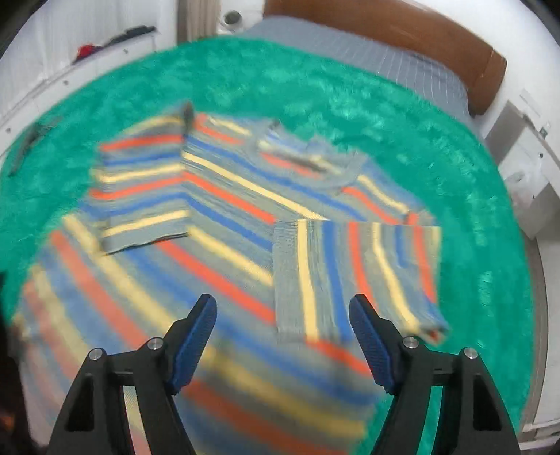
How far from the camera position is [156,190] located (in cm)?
21.0

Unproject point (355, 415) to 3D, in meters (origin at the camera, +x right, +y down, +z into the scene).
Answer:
(0.058, 0.144, 0.119)

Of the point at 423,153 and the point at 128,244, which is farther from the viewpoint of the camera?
the point at 423,153

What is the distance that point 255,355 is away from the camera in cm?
14.3

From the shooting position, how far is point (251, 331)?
0.503ft

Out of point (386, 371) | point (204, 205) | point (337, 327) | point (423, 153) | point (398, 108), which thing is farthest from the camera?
point (398, 108)

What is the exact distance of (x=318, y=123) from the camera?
33.9 centimetres

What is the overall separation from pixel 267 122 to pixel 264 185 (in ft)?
0.454

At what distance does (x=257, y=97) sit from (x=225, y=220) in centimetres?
29.3

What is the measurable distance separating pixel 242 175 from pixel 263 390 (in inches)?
8.30

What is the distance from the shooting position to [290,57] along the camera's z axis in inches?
24.71

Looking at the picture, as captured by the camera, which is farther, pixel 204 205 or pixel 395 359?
pixel 204 205

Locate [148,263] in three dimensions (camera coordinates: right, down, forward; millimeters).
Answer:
(-113, 30, 167)

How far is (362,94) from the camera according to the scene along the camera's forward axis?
1.593ft

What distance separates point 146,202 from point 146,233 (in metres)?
0.039

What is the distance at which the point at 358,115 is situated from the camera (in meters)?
0.388

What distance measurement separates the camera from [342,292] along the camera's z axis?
0.179 m

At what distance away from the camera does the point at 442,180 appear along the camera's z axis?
30.9cm

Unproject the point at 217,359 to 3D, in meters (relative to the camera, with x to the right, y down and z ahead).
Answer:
(-0.046, 0.095, 0.136)

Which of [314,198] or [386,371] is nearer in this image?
[386,371]

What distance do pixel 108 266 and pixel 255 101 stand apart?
1.147ft

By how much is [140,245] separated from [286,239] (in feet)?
0.447

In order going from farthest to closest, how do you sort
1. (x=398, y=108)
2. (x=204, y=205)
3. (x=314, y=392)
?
(x=398, y=108), (x=204, y=205), (x=314, y=392)
